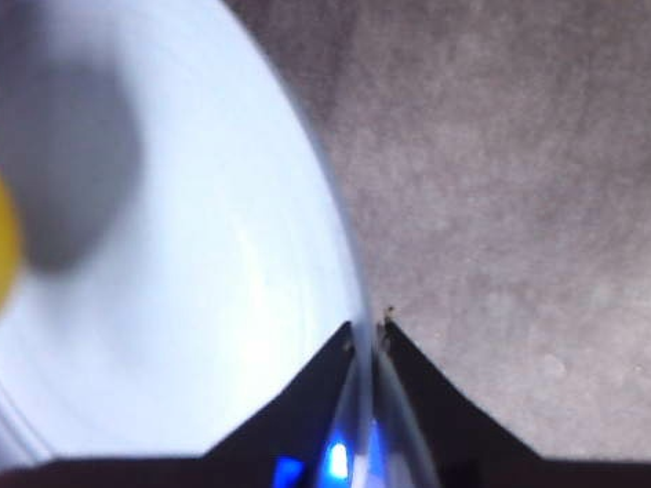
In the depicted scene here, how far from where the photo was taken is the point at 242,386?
17.0cm

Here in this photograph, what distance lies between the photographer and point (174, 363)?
182 millimetres

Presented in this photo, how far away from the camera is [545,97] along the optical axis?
0.220 metres

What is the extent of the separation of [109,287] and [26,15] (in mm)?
78

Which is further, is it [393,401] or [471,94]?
[471,94]

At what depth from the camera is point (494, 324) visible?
24.7 cm

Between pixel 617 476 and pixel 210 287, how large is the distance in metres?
0.129

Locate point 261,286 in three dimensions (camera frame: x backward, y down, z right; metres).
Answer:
(-0.161, 0.011, -0.016)

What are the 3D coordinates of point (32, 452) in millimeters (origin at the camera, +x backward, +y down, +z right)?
(-203, 64, -90)

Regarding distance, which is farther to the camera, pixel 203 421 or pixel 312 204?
pixel 203 421

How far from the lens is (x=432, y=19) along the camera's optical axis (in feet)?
0.776

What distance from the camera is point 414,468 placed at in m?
0.089

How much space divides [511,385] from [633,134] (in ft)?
0.354

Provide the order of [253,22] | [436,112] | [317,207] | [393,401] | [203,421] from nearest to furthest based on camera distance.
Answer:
[393,401], [317,207], [203,421], [436,112], [253,22]

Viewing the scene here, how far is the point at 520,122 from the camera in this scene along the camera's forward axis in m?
0.226

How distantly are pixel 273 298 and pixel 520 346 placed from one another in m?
0.125

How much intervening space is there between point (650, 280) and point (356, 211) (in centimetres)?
12.0

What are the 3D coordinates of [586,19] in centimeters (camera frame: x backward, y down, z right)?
(-20.7, -7.8, 9.0)

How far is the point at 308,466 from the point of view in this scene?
0.252 ft

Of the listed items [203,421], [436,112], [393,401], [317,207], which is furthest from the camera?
[436,112]

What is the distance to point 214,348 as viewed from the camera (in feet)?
0.569
